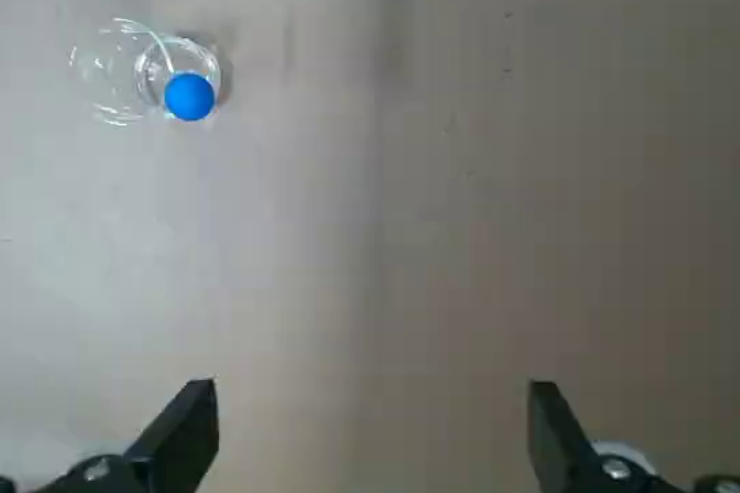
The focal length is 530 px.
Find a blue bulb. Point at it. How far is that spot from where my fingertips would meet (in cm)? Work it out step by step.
Where the fingertips would meet: at (377, 387), depth ≈ 15.6 cm
Blue bulb: at (191, 98), depth ≈ 44.8 cm
Ahead = object depth − fingertip depth = 44.8 − 15.6 = 29.2 cm
Right of the fingertips ≈ -17.5 cm
Down from the fingertips ≈ -14.3 cm
Straight-line distance = √(ahead² + right² + down²) = √(29.2² + (-17.5)² + (-14.3)²) = 36.9 cm
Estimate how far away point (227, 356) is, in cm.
63.1
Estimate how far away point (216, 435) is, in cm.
14.4
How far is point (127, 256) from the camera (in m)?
0.612
